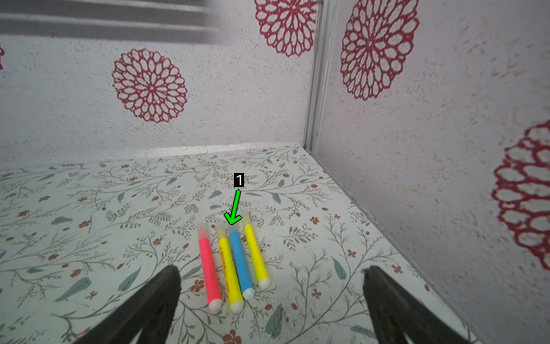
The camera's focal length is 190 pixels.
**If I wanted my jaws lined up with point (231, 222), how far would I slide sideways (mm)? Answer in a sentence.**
Laterally, point (231, 222) lies away from the gripper tips by 68mm to the left.

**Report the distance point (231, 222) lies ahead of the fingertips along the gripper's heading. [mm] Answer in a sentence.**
In the gripper's forward direction, the gap from the tips to point (231, 222) measures 193mm.

